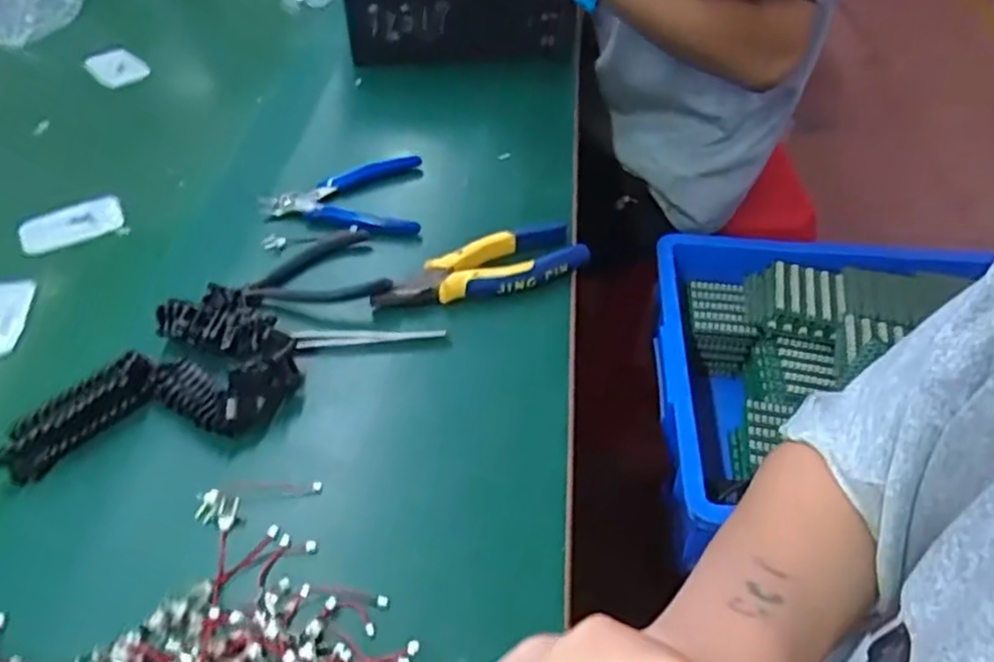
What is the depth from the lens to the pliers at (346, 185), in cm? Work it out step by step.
Opposite edges: (268, 218), (419, 224)
Real size parallel to the image plane: about 12.3 cm
Size in pixels = sqrt((419 - 268)^2 + (224 - 218)^2) = 151 px
Focal length: about 700 px
Distance = focal length * real size / size in pixels = 700 * 12.3 / 151 = 57.0 cm
